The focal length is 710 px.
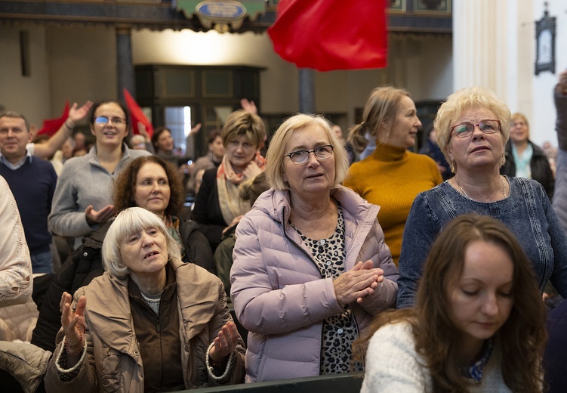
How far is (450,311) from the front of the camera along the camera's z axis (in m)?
1.77

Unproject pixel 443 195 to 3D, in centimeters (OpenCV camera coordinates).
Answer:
(57, 0, 255)

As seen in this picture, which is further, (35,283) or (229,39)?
(229,39)

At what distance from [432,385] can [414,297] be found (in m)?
0.68

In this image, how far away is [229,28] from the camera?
46.6 ft

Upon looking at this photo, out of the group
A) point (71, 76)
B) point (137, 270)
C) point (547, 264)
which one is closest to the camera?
point (547, 264)

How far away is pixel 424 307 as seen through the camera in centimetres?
181

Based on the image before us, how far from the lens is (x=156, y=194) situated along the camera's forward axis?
12.0 feet

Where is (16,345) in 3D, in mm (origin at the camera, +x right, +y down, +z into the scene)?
(-1098, 613, 2932)

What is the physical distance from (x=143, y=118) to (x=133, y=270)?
19.9 feet

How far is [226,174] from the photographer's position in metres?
4.51

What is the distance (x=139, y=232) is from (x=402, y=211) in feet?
4.23

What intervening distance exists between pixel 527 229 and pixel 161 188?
6.26 feet

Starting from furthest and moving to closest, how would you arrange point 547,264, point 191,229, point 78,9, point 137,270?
point 78,9
point 191,229
point 137,270
point 547,264

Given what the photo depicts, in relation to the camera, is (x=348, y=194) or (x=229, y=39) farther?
(x=229, y=39)

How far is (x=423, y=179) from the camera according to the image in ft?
12.2

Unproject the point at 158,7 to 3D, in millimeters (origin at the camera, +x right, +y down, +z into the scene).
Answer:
(-2403, -3611, 13680)

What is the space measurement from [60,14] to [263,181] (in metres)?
10.4

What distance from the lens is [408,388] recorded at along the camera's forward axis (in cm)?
174

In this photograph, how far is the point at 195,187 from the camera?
7.94m

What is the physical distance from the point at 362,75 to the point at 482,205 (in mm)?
17022

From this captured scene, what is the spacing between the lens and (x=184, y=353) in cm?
282

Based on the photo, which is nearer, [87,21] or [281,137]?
[281,137]
